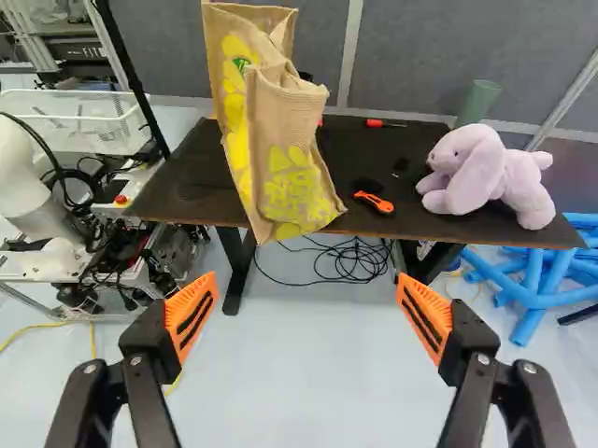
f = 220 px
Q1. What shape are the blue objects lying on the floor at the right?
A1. Long, thin cylinders

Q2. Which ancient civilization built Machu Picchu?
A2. Machu Picchu was built by the Inca civilization.

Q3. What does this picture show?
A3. Two gripper fingers with orange pads face a dark table holding a brown and yellow bag, a plush toy and a few small tools, with robot equipment at the left.

Q4. what's the gap in depth from the pink plush toy at x=486, y=177 to the spot at x=478, y=102
In cm, please.
A4. Just about 36.2 cm.

Q5. Depth of the spot at pixel x=505, y=387 from the viewer, in cm?
A5. About 10.0 cm.

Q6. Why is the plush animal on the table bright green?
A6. The plush animal is not green; it is a pale pinkish-purple.

Q7. For this image, is the spot at pixel x=421, y=273 less than 80 cm away from the camera?
A7. No.

Q8. How far is the spot at pixel x=487, y=180 from me, looking through this camera, in cm?
A8. I'd estimate 44.6 cm.

